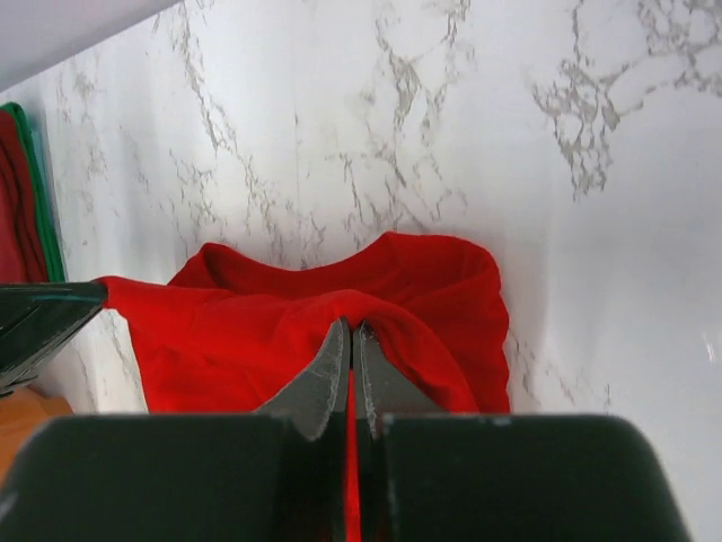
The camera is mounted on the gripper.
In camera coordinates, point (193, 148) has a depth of 31 centimeters.
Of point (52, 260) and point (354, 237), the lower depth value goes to point (354, 237).
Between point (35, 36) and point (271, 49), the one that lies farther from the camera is point (35, 36).
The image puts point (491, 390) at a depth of 19 centimeters.
